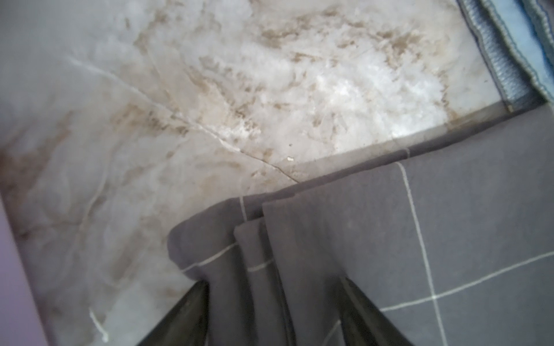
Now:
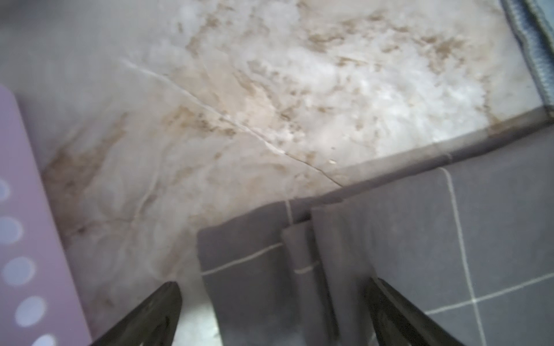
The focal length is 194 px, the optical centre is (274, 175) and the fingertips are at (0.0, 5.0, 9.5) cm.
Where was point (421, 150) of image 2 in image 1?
[380, 146]
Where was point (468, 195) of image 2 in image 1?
[424, 189]
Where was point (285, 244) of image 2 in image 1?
[238, 241]
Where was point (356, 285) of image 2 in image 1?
[311, 281]
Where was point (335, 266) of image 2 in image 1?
[287, 262]
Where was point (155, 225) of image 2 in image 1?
[105, 227]
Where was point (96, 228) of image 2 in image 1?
[41, 233]
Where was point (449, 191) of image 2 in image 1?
[405, 186]
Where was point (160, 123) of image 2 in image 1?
[108, 122]
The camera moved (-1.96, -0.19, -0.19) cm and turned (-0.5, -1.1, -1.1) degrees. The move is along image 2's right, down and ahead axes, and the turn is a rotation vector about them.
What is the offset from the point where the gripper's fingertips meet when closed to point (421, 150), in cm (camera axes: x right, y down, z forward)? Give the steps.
Match in image 1: (380, 146)
Lens distortion: small
Corrected for the turn = (380, 146) rotated by (0.5, 1.1, 1.1) degrees = (386, 146)
Shift in x = 386 − 421 = -35 px
Pixels from centre = 386 − 274 = 112 px
Depth = (focal length × move right − pixels from centre × move ahead) / shift = (194 × (-1.96) − 112 × (-0.19)) / (-35) = (-380.24 − (-21.28)) / (-35) = -358.96 / (-35) = 10.3 cm
Right of the camera = (x − centre x) × depth / focal length = (421 − 274) × 10.3 / 194 = 7.8 cm
Down from the camera = (y − centre y) × depth / focal length = (150 − 175) × 10.3 / 194 = -1.3 cm
Offset = (right, down, depth) − fingertips = (7.8, -1.3, 10.3) − (0.0, 5.0, 9.5) = (7.8, -6.3, 0.8) cm
Between the fingers? no
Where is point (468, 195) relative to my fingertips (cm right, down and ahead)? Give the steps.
Match in image 1: (424, 189)
Lens distortion: small
Corrected for the turn = (424, 189) rotated by (0.5, 1.1, 1.1) degrees = (430, 190)
Shift in x = 430 − 468 = -38 px
Pixels from centre = 430 − 274 = 156 px
Depth = (focal length × move right − pixels from centre × move ahead) / shift = (194 × (-1.96) − 156 × (-0.19)) / (-38) = (-380.24 − (-29.64)) / (-38) = -350.6 / (-38) = 9.2 cm
Right of the camera = (x − centre x) × depth / focal length = (468 − 274) × 9.2 / 194 = 9.2 cm
Down from the camera = (y − centre y) × depth / focal length = (195 − 175) × 9.2 / 194 = 0.9 cm
Offset = (right, down, depth) − fingertips = (9.2, 0.9, 9.2) − (0.0, 5.0, 9.5) = (9.2, -4.1, -0.3) cm
Between the fingers? no
